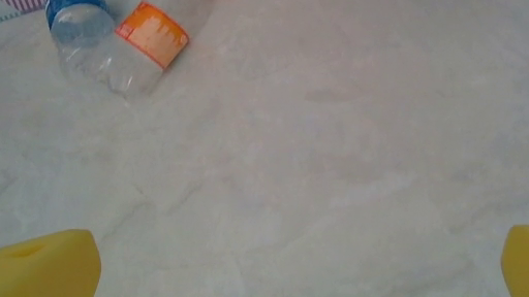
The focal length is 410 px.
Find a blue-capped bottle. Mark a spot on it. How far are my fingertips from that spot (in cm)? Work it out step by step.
Where the fingertips would meet: pixel (299, 249), depth ≈ 9.3 cm
Blue-capped bottle: pixel (78, 14), depth ≈ 42.0 cm
Ahead = object depth - fingertip depth = 42.0 - 9.3 = 32.7 cm
Right of the fingertips ≈ -22.5 cm
Down from the fingertips ≈ -12.0 cm
Total distance = √(ahead² + right² + down²) = √(32.7² + (-22.5)² + (-12.0)²) = 41.5 cm
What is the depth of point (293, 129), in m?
0.330
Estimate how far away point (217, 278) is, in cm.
31.1
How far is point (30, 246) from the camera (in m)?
0.082
